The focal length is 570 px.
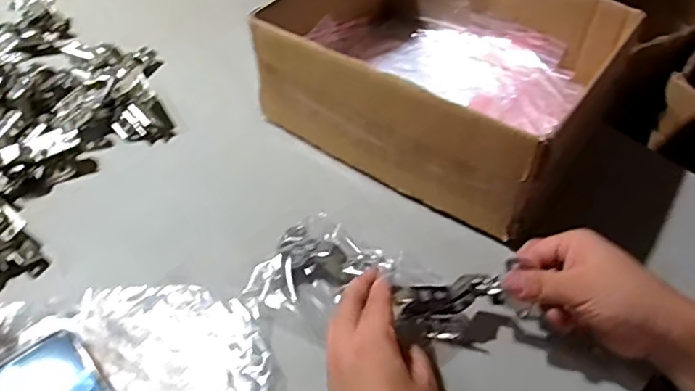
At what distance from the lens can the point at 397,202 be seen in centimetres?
54.4

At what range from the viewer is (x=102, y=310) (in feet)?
1.506

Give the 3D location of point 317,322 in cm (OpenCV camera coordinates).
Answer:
(-2.4, 10.2, 46.5)

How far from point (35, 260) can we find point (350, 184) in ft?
0.948

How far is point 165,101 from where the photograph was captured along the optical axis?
25.93 inches

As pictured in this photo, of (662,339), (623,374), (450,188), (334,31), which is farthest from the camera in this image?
(334,31)

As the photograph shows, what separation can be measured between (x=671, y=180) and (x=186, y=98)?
1.744 ft

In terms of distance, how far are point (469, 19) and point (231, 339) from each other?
1.520ft

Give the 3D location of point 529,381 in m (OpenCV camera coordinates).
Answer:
(0.139, 0.141, 0.436)

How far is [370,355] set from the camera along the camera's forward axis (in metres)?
0.362

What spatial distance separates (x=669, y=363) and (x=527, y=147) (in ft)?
0.581

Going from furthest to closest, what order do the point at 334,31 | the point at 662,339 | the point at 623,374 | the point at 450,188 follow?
1. the point at 334,31
2. the point at 450,188
3. the point at 623,374
4. the point at 662,339

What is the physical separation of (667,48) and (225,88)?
50.9 centimetres

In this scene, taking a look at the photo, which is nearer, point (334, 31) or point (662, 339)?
point (662, 339)

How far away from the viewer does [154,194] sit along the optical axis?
560 millimetres

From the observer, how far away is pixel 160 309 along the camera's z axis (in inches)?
17.96

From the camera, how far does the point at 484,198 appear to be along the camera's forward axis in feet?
1.602

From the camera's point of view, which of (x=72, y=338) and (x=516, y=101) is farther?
(x=516, y=101)

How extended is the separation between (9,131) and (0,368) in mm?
280

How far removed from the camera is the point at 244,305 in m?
0.458

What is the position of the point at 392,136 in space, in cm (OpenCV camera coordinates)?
(4.1, -5.4, 51.0)

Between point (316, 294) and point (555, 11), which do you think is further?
point (555, 11)

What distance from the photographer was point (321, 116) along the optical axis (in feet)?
1.826
